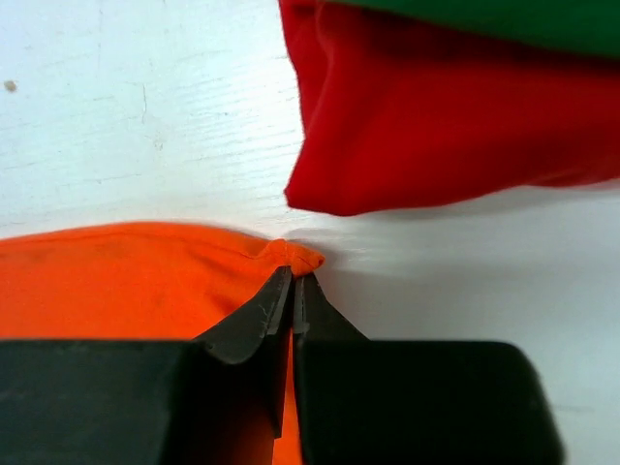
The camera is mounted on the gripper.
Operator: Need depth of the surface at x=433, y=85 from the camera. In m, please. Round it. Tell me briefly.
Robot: 0.09m or so.
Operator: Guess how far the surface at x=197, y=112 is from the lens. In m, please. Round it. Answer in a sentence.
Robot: I'd estimate 0.17m.
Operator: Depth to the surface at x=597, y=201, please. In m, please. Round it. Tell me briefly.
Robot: Depth: 0.14m.
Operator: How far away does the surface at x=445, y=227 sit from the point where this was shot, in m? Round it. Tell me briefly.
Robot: Looks like 0.15m.
